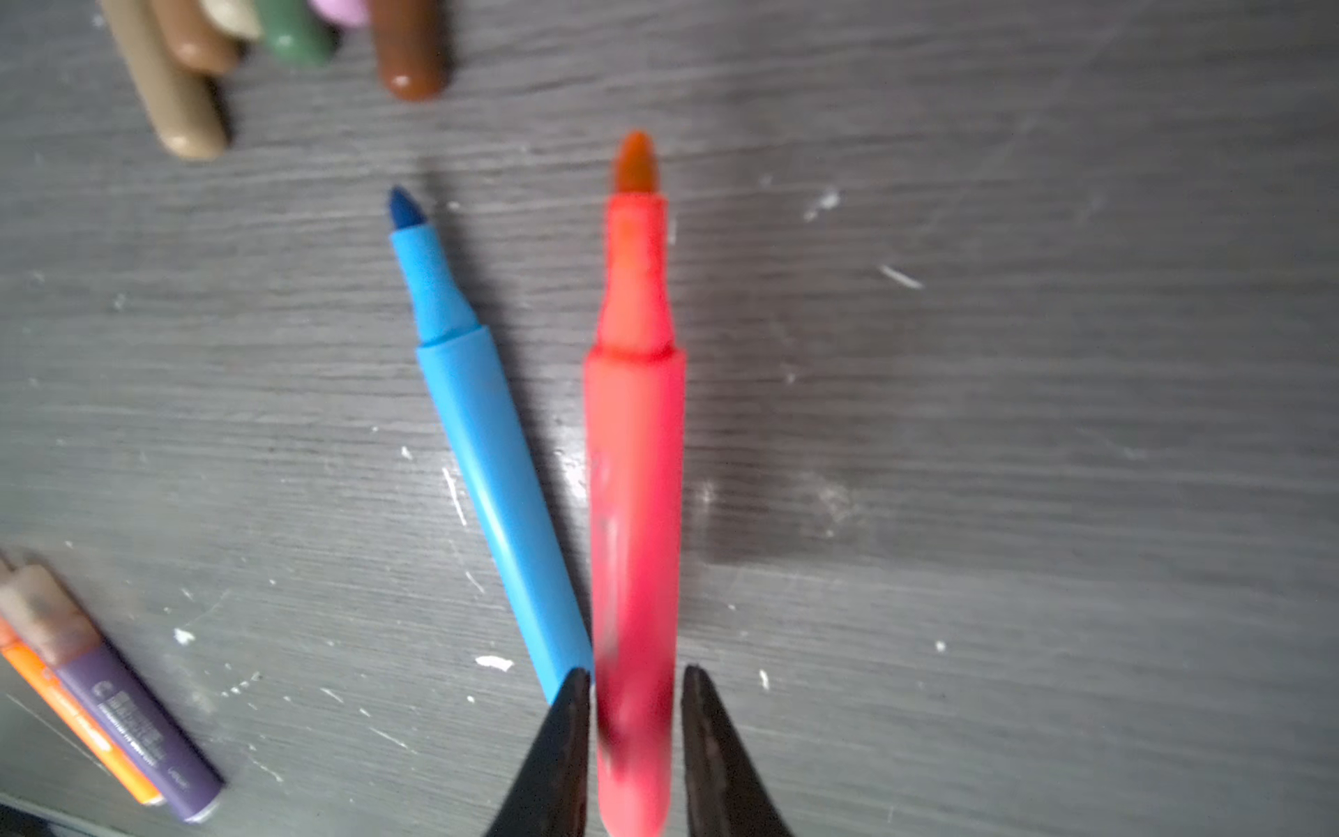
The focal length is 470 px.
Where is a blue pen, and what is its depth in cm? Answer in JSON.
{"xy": [457, 353], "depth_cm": 9.3}
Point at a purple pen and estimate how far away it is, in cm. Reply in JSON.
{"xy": [95, 664], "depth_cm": 19.0}
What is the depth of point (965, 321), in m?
0.081
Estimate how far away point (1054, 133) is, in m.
0.069
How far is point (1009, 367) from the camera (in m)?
0.082
